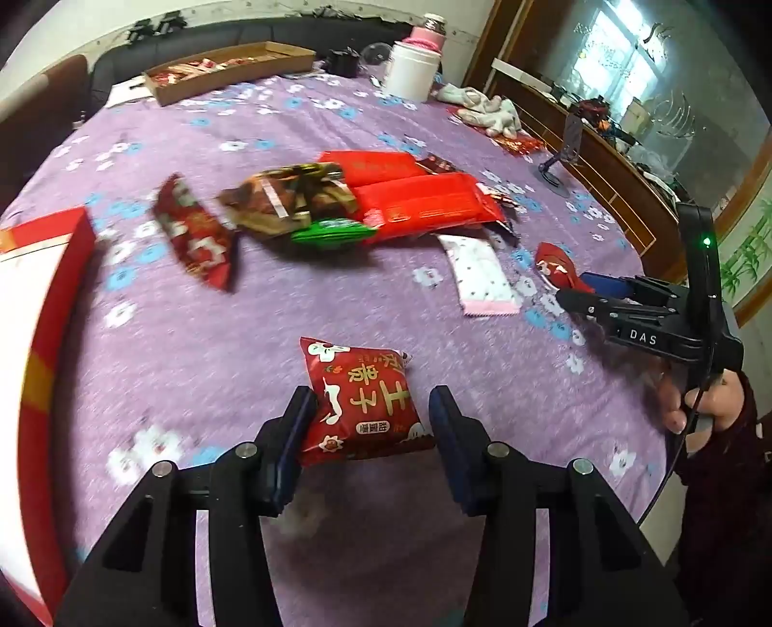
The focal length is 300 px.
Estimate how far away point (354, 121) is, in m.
0.30
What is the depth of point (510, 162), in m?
0.36
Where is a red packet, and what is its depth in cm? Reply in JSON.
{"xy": [202, 242], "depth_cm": 13.9}
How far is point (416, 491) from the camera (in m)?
0.12
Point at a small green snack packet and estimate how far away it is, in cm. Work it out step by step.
Location: (336, 231)
Opposite edges: (291, 238), (374, 228)
Size in the image = sqrt((374 - 291)**2 + (238 - 228)**2) = 84 px
Physical size ~ 4.5 cm
Depth = focal length * physical size / size in the image = 300 * 4.5 / 84 = 16.1 cm
